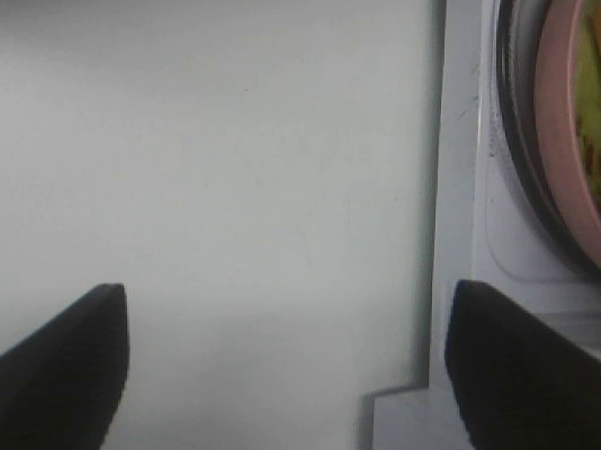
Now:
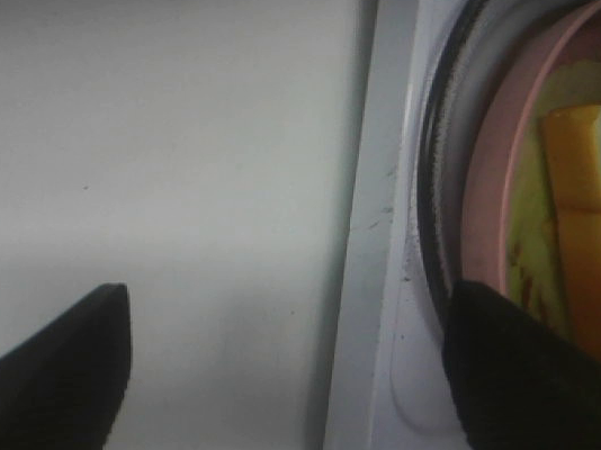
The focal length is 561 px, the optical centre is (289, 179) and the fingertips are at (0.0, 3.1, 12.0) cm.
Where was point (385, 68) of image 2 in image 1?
out of view
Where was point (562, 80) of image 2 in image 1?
out of view
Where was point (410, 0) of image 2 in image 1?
out of view
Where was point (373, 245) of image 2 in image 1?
[462, 132]
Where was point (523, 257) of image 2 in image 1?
[585, 127]
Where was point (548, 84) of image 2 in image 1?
out of view
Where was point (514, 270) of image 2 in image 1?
[579, 139]
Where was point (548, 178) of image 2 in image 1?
[600, 61]
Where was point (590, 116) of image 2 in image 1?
out of view
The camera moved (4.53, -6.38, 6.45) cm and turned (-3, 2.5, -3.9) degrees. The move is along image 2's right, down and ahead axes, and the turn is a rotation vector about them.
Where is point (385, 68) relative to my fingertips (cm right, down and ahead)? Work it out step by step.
In image 1: out of view, so can't triangulate
Estimated depth: about 24.6 cm
Right of the camera = (x - centre x) * depth / focal length = (385 - 289) * 24.6 / 561 = 4.2 cm
Down from the camera = (y - centre y) * depth / focal length = (68 - 179) * 24.6 / 561 = -4.9 cm
Offset = (right, down, depth) - fingertips = (4.2, -4.9, 24.6) - (0.0, 3.1, 12.0) = (4.2, -8.0, 12.6) cm
If I closed now, would that point be between the fingertips? no
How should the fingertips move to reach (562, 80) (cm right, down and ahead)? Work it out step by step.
In image 1: out of view, so can't triangulate
Estimated depth: about 24.3 cm
Right of the camera: about 11.7 cm
Down from the camera: about -4.2 cm
Offset = (right, down, depth) - fingertips = (11.7, -4.2, 24.3) - (0.0, 3.1, 12.0) = (11.7, -7.3, 12.3) cm
If I closed now, would that point be between the fingertips? no
